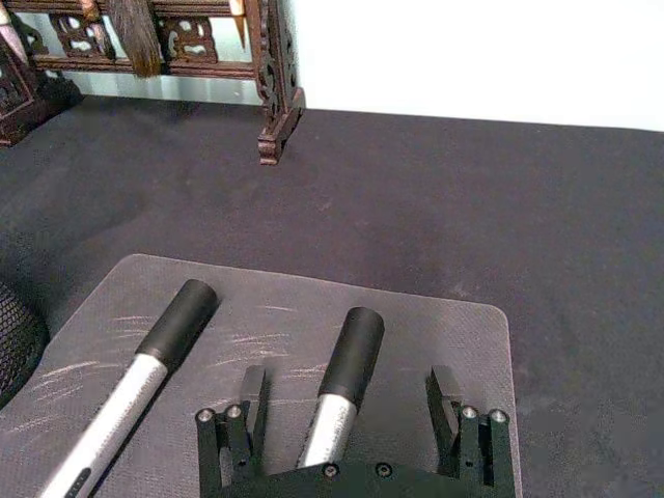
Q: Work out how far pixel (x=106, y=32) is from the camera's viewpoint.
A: about 32.5 cm
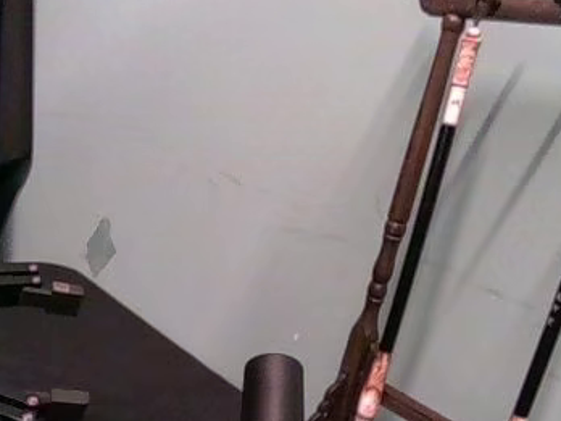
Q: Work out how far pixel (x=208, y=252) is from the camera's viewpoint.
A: about 61.3 cm
